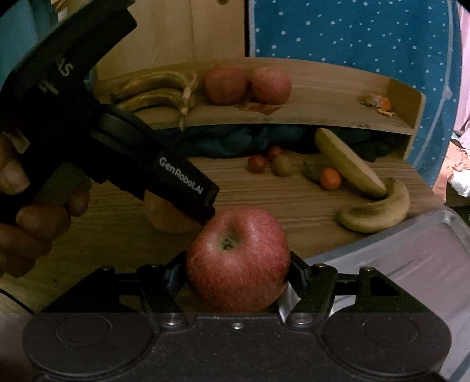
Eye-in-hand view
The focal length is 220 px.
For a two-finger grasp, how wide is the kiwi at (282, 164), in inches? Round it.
Maybe 1 inch.
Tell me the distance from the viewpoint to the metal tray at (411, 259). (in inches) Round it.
7 inches, roughly.
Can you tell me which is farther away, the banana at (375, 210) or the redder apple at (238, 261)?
It would be the banana.
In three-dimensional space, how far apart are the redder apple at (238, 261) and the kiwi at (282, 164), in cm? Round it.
That's roughly 20 centimeters.
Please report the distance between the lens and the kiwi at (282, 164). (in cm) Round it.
28 centimeters, roughly.
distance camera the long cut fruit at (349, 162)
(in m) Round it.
Approximately 0.24 meters.
